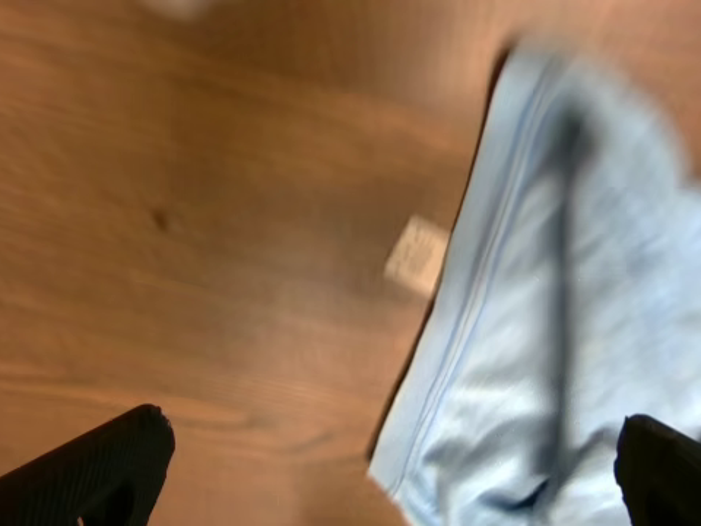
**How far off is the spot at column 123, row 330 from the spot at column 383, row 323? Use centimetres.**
Estimated: 12.0 cm.

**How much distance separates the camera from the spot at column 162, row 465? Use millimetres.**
Approximately 98 mm.

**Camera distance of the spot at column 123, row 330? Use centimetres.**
It's 22.8 cm away.

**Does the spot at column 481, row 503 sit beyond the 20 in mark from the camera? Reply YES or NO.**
NO

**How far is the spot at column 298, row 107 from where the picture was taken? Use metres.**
Roughly 0.175 m.

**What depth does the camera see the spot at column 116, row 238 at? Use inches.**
Its depth is about 8.1 in.

